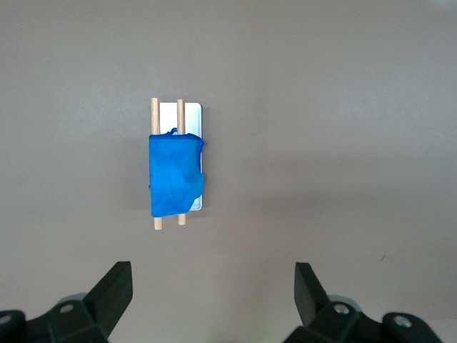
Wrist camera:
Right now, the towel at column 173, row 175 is 36.5 centimetres from the gripper tips.
